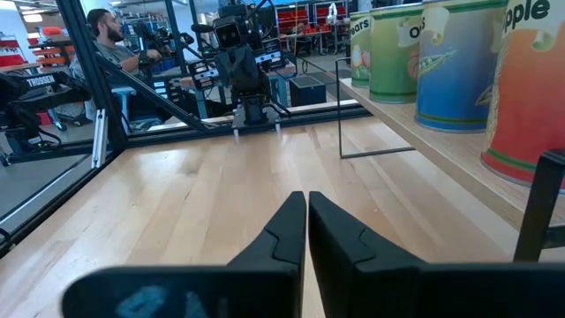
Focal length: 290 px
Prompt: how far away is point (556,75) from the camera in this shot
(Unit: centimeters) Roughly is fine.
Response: 13

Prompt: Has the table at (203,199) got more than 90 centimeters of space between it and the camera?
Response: No.

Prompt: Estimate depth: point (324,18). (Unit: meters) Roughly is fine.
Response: 3.59

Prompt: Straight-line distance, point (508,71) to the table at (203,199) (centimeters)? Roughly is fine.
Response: 42

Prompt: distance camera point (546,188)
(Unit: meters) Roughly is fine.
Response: 0.12

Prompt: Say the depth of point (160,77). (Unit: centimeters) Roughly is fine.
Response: 201

